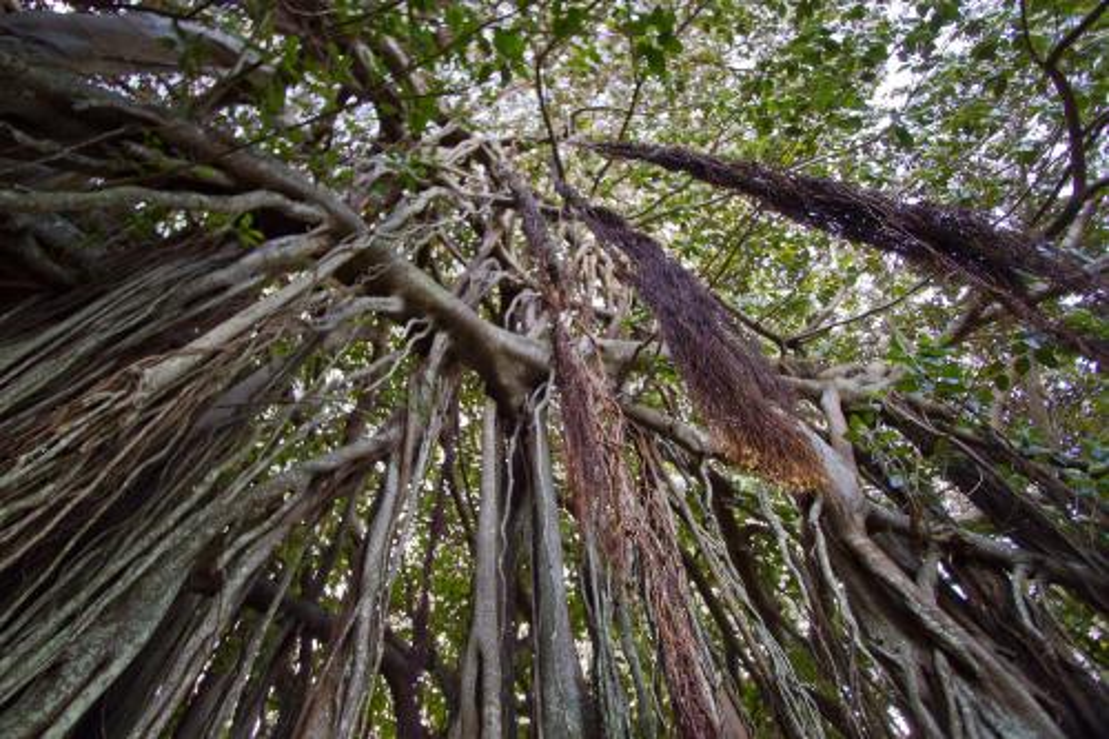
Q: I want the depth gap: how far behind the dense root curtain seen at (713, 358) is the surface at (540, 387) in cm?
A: Approx. 61 centimeters.
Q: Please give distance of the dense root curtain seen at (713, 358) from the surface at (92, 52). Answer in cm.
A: Approx. 278 centimeters.
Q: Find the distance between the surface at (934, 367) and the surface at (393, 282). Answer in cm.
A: Approx. 229 centimeters.
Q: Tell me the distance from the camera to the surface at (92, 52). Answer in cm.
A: Approx. 337 centimeters.
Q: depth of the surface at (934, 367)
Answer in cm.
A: Approx. 343 centimeters.
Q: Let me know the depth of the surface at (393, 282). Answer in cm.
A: Approx. 361 centimeters.
